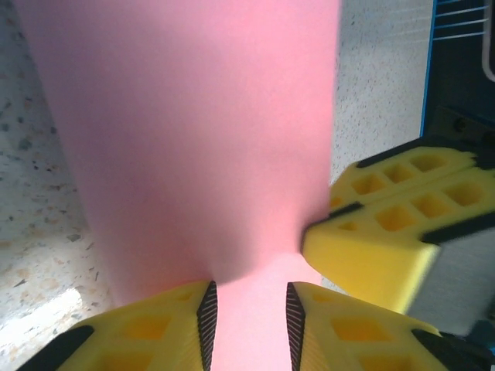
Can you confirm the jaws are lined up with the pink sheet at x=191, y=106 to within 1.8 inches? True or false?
false

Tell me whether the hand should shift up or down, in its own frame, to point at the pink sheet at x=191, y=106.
up

